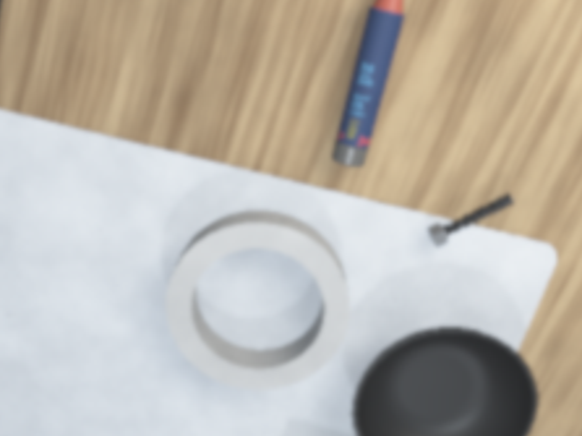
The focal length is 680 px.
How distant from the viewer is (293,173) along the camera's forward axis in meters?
0.385

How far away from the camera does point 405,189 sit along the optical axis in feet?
1.273

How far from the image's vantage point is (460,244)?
39.6 centimetres

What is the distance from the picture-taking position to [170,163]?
38.1 centimetres

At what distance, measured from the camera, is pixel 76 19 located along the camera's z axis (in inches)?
14.18

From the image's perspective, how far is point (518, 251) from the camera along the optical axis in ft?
1.304

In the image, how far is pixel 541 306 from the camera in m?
0.410
